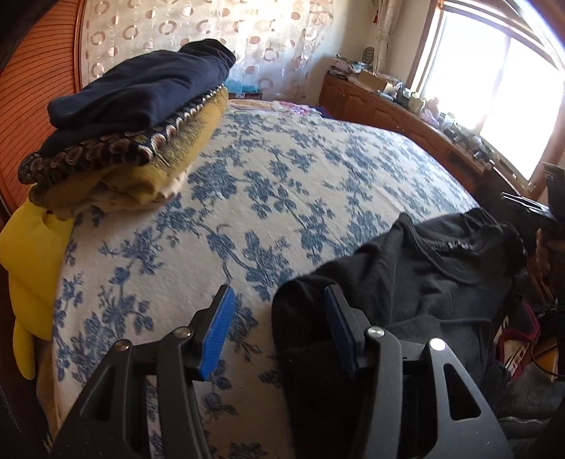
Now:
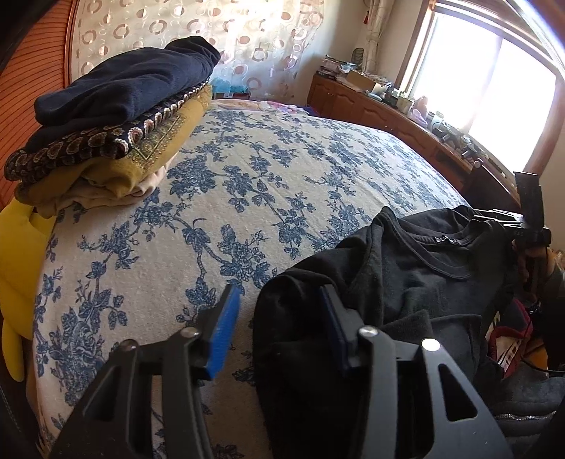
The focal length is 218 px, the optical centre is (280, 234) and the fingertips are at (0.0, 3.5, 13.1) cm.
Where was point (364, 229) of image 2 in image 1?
[382, 235]
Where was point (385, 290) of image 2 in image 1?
[399, 295]
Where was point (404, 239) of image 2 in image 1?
[420, 244]
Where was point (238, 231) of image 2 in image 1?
[262, 238]
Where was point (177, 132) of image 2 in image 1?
[197, 138]
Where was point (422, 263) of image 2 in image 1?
[436, 269]
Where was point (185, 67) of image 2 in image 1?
[203, 71]
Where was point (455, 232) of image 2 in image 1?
[467, 237]
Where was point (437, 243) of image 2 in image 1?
[450, 249]
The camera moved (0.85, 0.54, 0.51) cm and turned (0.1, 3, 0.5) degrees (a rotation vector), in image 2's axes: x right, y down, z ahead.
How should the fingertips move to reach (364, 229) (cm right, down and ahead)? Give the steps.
Match in image 1: (382, 235)
Lens distortion: small
Without the rotation = (382, 235) rotated by (-0.1, -3, -0.5) degrees = (368, 235)
Shift in y = 235 - 229 = 6 px, too small to triangulate
Depth ≈ 16.0 cm
Right of the camera ≈ 6.5 cm
Down from the camera ≈ -0.4 cm
Offset = (right, down, depth) - fingertips = (6.5, -0.4, 16.0) - (0.0, 3.5, 13.1) = (6.5, -3.9, 2.9) cm
Would closing now pinch that exact spot? no
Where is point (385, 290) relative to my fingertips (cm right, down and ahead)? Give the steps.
Match in image 1: (399, 295)
Lens distortion: too large to triangulate
Depth ≈ 13.6 cm
Right of the camera ≈ 7.3 cm
Down from the camera ≈ 3.9 cm
Offset = (right, down, depth) - fingertips = (7.3, 3.9, 13.6) - (0.0, 3.5, 13.1) = (7.3, 0.4, 0.5) cm
Would closing now pinch that exact spot? no
